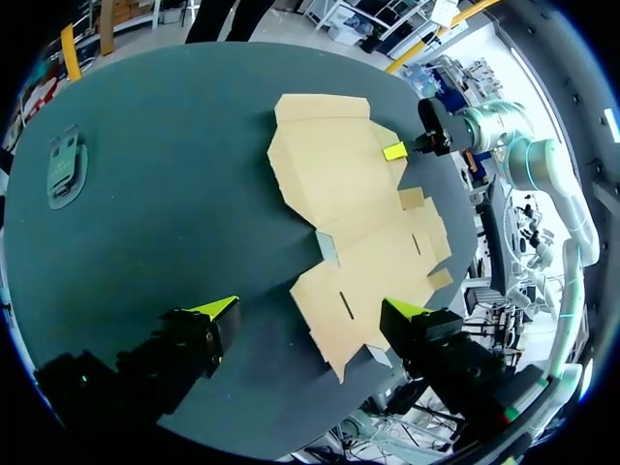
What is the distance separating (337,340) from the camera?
229mm

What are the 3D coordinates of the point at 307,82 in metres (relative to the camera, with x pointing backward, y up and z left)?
(-0.305, 0.263, 0.007)

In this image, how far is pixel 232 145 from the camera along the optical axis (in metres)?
0.219

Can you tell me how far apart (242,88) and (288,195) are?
18.5cm

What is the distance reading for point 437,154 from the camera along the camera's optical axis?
304mm

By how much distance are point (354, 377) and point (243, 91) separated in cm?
44.4

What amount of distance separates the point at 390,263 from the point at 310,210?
0.510ft

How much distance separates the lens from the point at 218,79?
224 mm

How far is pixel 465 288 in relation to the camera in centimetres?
136.3

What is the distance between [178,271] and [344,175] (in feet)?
0.798

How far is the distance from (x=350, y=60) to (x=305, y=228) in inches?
19.35

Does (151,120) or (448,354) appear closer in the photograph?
(448,354)

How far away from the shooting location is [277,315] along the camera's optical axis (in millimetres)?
205

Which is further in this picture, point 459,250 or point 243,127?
point 459,250

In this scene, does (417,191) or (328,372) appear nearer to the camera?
(328,372)

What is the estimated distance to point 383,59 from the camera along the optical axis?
95.56 inches

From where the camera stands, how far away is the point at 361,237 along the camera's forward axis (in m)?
0.280

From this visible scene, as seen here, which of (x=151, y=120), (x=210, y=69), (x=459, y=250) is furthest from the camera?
(x=459, y=250)

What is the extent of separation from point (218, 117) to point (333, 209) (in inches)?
7.71

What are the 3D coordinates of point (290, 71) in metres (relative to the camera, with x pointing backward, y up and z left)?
(-0.293, 0.285, 0.039)

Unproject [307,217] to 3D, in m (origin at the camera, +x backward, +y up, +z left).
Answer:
(-0.244, 0.012, 0.005)

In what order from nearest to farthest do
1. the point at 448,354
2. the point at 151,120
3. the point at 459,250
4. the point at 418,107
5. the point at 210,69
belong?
1. the point at 448,354
2. the point at 151,120
3. the point at 210,69
4. the point at 418,107
5. the point at 459,250

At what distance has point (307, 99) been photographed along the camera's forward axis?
10.29 inches
